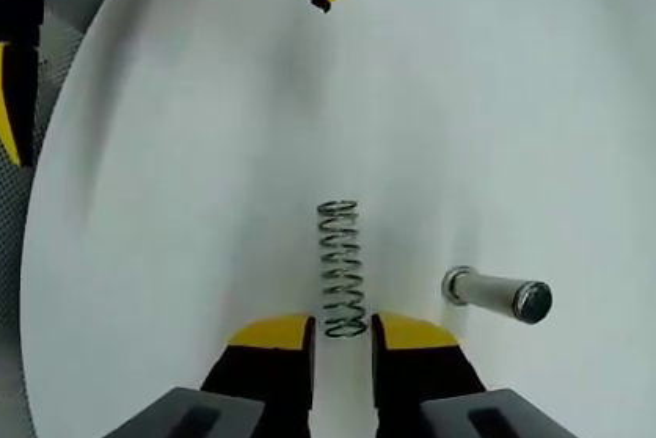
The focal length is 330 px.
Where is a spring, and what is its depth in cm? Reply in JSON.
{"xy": [342, 266], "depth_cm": 12.7}
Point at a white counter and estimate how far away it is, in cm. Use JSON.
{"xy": [570, 83], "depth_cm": 15.0}
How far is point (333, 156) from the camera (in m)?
0.139
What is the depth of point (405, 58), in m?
0.151
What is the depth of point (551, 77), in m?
0.151
